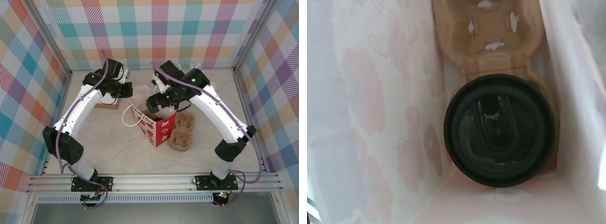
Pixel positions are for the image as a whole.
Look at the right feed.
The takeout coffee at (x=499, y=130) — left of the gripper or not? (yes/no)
No
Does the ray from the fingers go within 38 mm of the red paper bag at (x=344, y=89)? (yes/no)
No
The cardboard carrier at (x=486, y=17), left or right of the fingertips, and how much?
Right 11 mm
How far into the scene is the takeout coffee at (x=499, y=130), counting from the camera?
270 mm
